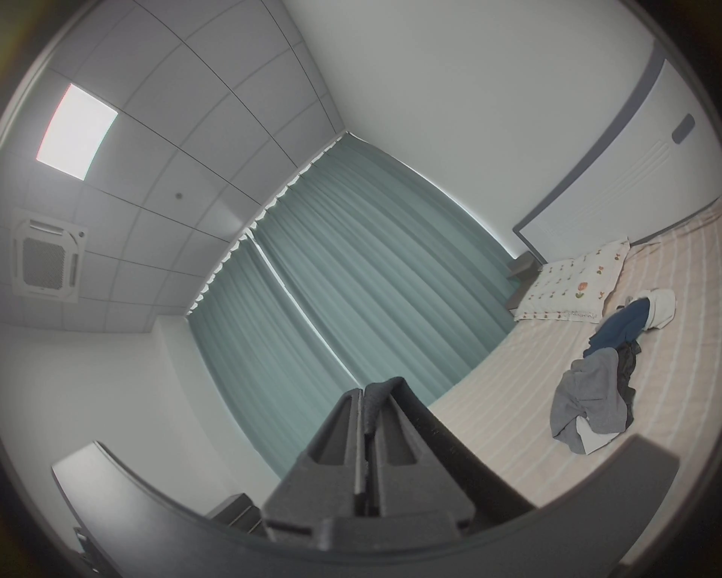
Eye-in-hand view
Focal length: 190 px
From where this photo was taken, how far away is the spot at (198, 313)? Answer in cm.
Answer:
221
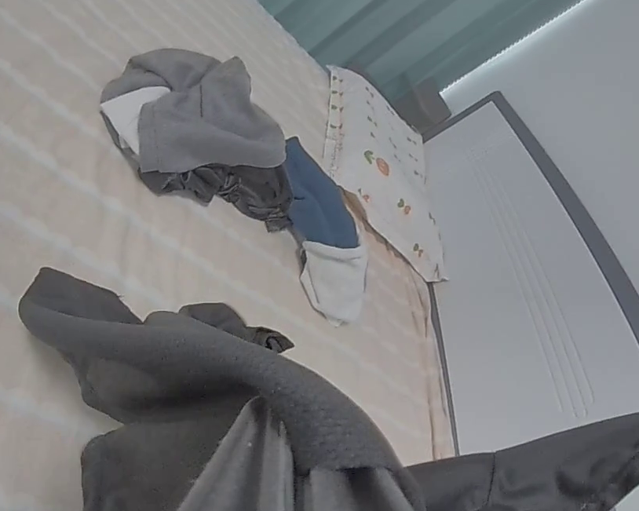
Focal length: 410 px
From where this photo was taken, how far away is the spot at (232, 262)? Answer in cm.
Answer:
55
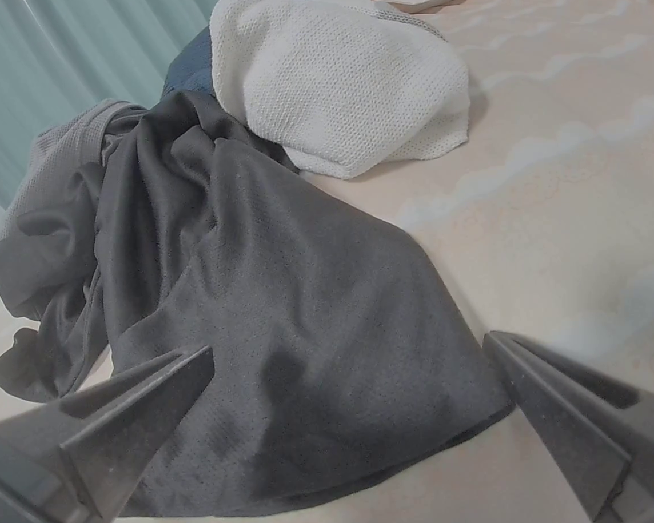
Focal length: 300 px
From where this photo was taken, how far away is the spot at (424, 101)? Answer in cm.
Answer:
13
